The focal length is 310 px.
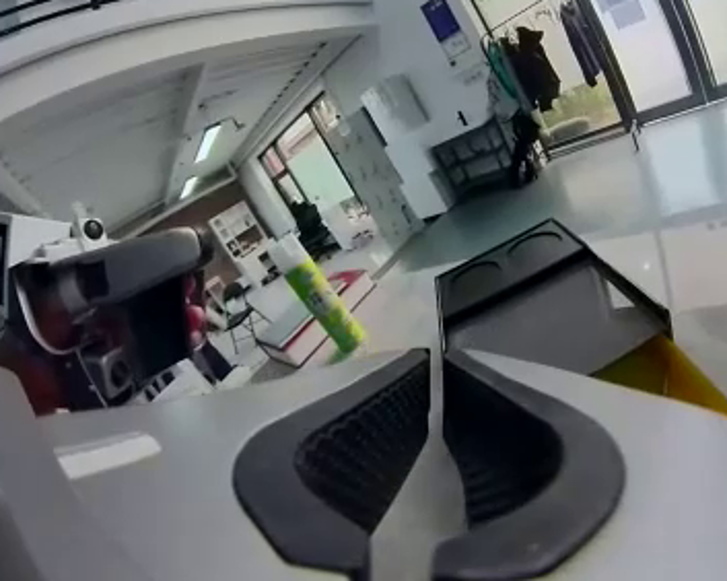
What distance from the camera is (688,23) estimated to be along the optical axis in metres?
1.038

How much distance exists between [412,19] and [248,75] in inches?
80.13

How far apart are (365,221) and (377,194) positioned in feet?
4.676

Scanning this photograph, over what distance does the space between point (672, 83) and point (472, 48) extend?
6.571 feet

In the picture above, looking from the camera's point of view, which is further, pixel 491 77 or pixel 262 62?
pixel 262 62

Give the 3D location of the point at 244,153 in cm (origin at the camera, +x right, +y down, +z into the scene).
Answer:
(-253.9, -263.3, 594.6)

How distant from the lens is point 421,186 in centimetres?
341.9

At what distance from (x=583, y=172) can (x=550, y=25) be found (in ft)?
4.813

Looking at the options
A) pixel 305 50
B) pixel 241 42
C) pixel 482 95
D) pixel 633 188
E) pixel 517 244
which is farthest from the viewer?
pixel 305 50

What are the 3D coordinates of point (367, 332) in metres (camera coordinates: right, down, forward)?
(0.007, 0.084, 0.646)

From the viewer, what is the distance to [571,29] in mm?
1478

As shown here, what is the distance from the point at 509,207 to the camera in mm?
2479

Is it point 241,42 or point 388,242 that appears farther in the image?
point 388,242

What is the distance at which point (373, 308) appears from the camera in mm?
722

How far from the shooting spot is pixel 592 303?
0.873 feet

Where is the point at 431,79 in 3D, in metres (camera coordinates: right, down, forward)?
(0.657, -2.233, 2.761)

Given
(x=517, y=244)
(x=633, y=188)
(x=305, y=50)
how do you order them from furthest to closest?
(x=305, y=50), (x=633, y=188), (x=517, y=244)

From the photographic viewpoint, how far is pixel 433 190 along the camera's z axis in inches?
132.18

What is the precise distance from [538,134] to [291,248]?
289.8 centimetres

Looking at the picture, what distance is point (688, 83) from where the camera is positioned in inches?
54.17

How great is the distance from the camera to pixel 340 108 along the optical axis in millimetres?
3861

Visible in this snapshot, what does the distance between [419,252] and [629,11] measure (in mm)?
3048

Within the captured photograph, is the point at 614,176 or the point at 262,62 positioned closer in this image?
the point at 614,176
